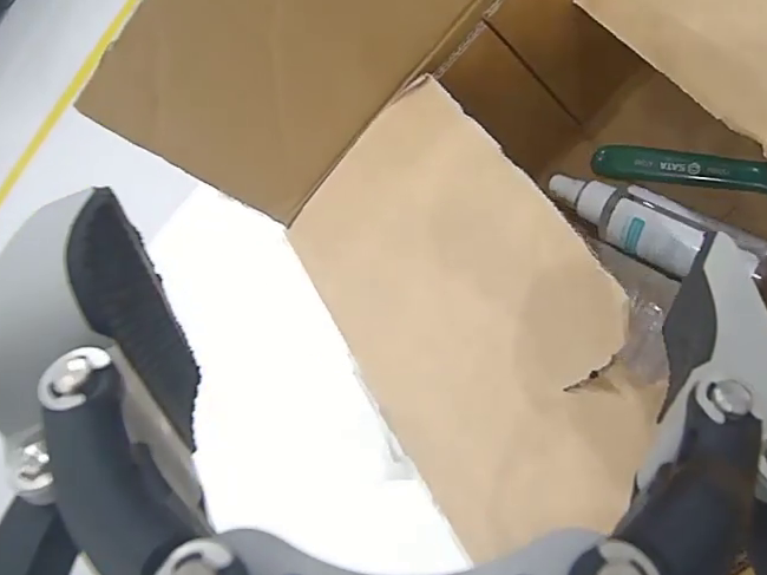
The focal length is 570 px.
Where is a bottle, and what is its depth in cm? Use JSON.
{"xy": [642, 222], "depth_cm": 31.7}
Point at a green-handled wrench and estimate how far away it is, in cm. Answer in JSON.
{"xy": [616, 162], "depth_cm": 35.3}
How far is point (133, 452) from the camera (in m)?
0.073
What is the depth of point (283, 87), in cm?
27.4
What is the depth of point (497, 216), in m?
0.246
